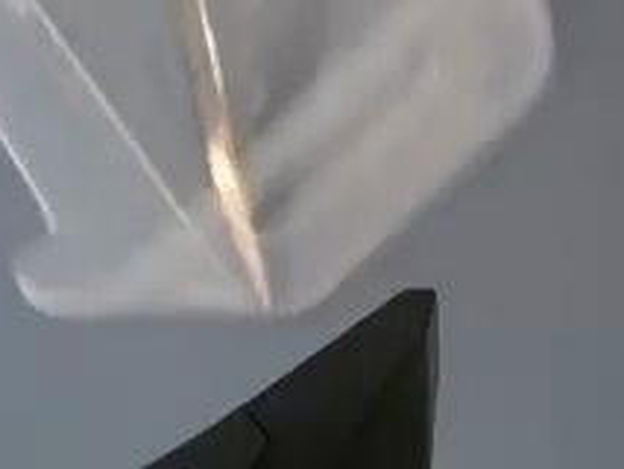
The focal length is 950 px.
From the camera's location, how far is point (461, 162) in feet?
0.86

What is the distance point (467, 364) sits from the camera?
9.88 inches

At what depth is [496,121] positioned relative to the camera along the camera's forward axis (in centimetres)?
26.1

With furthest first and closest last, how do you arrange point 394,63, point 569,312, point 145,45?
point 145,45, point 394,63, point 569,312

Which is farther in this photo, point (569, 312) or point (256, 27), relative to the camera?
point (256, 27)

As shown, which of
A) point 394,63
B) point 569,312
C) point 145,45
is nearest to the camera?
point 569,312

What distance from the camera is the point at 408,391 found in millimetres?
88

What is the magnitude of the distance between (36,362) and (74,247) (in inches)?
1.41

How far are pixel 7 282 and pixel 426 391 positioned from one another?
25.3 centimetres

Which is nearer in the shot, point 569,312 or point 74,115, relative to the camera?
point 569,312

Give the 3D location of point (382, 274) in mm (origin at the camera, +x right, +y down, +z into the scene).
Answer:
(21, 11, 267)

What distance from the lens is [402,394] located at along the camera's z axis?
85mm

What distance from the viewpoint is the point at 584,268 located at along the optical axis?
0.791ft

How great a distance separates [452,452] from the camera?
24.8cm

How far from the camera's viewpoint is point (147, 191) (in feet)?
1.01

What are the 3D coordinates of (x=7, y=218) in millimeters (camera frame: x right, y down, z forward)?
(-95, -6, 332)

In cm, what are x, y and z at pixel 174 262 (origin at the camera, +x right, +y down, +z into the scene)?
(-3.9, 0.8, 29.8)

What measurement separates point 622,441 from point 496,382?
0.117ft

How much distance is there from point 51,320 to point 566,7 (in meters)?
0.18

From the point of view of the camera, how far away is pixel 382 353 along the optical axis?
0.09 meters

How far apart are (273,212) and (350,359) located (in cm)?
19.9

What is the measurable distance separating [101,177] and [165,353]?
6.2 cm
